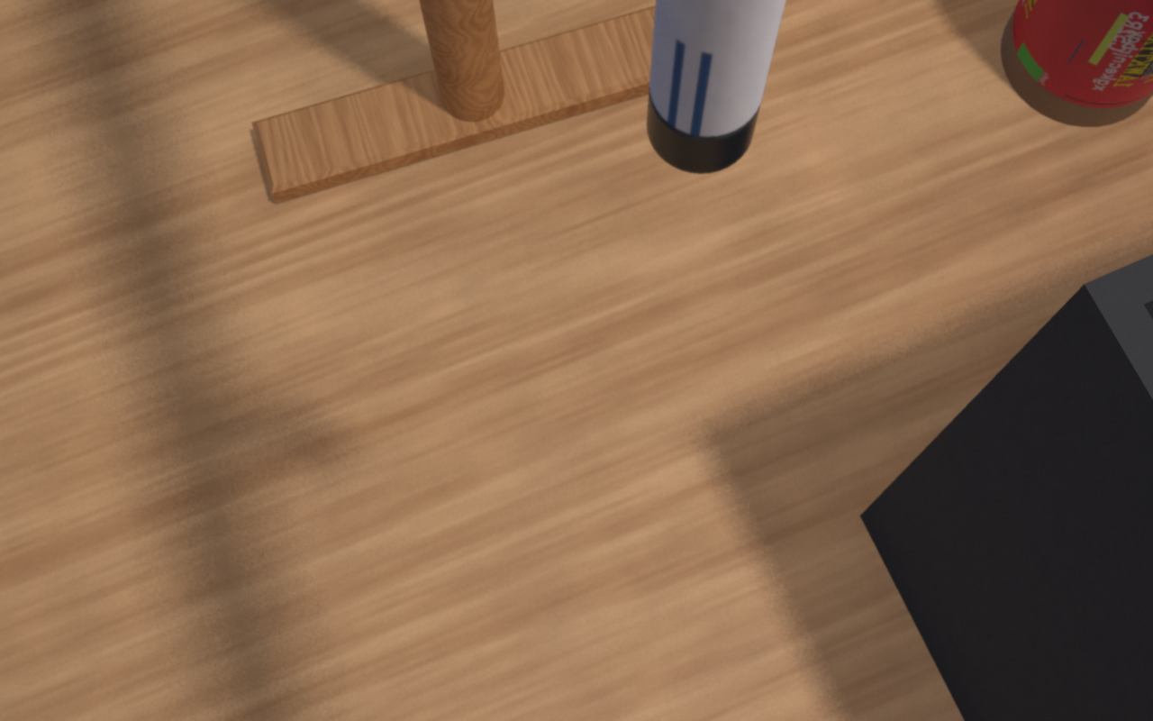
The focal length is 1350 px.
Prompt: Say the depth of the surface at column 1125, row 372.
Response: Approx. 24.5 centimetres

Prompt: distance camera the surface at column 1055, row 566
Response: Approx. 31.3 centimetres

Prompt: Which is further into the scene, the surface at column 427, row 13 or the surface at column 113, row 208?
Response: The surface at column 113, row 208

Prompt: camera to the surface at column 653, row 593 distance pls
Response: Approx. 44.9 centimetres

